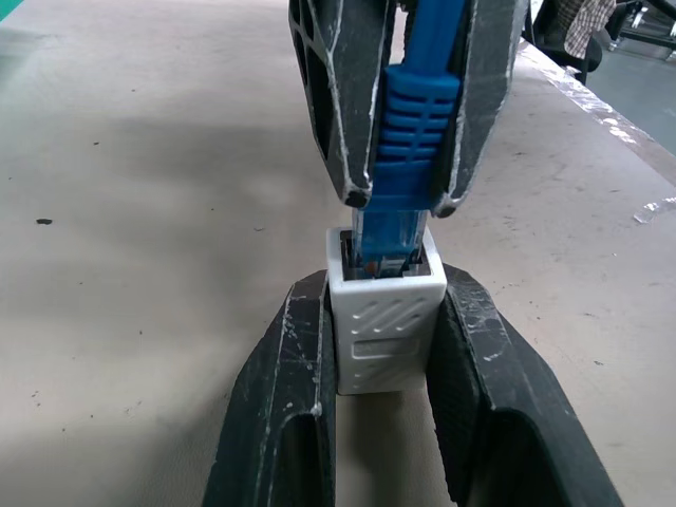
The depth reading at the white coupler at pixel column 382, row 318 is 3.0in.
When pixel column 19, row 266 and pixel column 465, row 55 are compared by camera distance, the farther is pixel column 19, row 266.
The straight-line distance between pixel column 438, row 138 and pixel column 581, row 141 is 6.4in.
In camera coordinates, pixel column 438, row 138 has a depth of 2.4in.
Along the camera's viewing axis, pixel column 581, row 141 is 7.4in out.
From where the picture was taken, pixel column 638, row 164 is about 7.0in away.
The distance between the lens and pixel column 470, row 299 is 3.0in.
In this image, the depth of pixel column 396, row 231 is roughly 2.8in.
